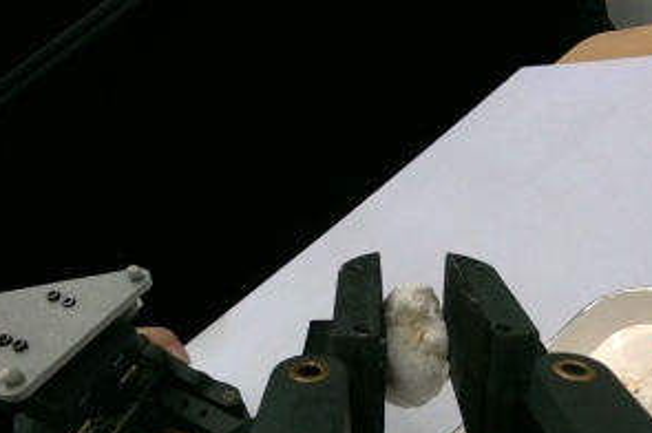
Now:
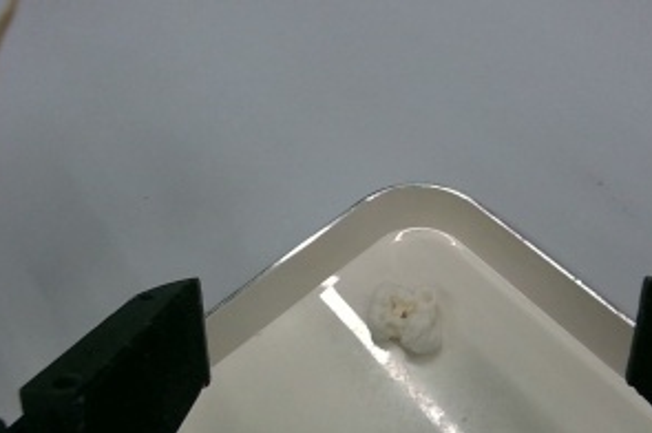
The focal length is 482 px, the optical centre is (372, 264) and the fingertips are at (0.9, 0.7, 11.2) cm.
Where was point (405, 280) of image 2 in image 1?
[631, 365]
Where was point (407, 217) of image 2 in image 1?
[624, 320]
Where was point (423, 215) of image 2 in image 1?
[637, 315]
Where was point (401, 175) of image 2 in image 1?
[610, 288]
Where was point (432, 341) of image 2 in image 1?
out of view
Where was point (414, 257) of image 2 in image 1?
[637, 347]
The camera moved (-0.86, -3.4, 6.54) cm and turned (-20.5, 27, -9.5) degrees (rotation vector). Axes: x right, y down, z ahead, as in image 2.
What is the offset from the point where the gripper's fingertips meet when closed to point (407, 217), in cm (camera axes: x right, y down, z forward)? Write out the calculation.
In image 1: (624, 320)
Lens distortion: small
Corrected for the turn = (624, 320) rotated by (20.5, -27, 9.5) degrees = (380, 165)
Disparity in y = 165 - 217 = -52 px
Pixels from centre = 165 - 264 = -99 px
Depth = (focal length · move down - pixels from centre · move ahead) / disparity = (482 · (-3.4) - (-99) · 6.54) / (-52) = (-1638.8 - (-647.46)) / (-52) = -991.34 / (-52) = 19.1 cm
Right of the camera = (x - centre x) · depth / focal length = (407 - 372) · 19.1 / 482 = 1.4 cm
Down from the camera = (y - centre y) · depth / focal length = (217 - 264) · 19.1 / 482 = -1.9 cm
From the fingertips = (right, down, depth) - fingertips = (1.4, -1.9, 19.1) - (0.9, 0.7, 11.2) = (0.5, -2.6, 7.9) cm
Between the fingers? no
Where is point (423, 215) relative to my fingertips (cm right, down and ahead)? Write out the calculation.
In image 1: (637, 315)
Lens distortion: small
Corrected for the turn = (637, 315) rotated by (20.5, -27, 9.5) degrees = (391, 163)
Disparity in y = 163 - 215 = -52 px
Pixels from centre = 163 - 264 = -101 px
Depth = (focal length · move down - pixels from centre · move ahead) / disparity = (482 · (-3.4) - (-101) · 6.54) / (-52) = (-1638.8 - (-660.54)) / (-52) = -978.26 / (-52) = 18.8 cm
Right of the camera = (x - centre x) · depth / focal length = (423 - 372) · 18.8 / 482 = 2.0 cm
Down from the camera = (y - centre y) · depth / focal length = (215 - 264) · 18.8 / 482 = -1.9 cm
From the fingertips = (right, down, depth) - fingertips = (2.0, -1.9, 18.8) - (0.9, 0.7, 11.2) = (1.1, -2.6, 7.6) cm
Between the fingers? no
